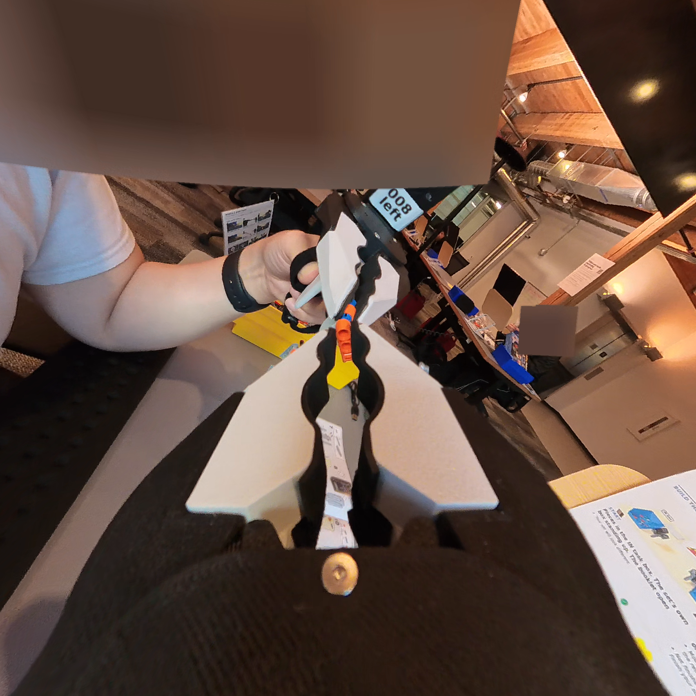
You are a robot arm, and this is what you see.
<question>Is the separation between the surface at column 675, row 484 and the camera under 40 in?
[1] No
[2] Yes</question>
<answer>2</answer>
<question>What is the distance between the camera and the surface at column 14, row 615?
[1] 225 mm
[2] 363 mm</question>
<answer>1</answer>
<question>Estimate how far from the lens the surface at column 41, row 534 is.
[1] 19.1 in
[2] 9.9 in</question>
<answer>2</answer>
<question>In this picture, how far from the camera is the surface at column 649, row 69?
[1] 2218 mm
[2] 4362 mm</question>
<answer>1</answer>
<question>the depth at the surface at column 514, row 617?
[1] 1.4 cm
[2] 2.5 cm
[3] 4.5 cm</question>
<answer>3</answer>
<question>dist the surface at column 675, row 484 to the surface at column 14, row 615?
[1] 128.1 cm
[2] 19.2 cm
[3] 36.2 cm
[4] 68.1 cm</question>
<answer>4</answer>
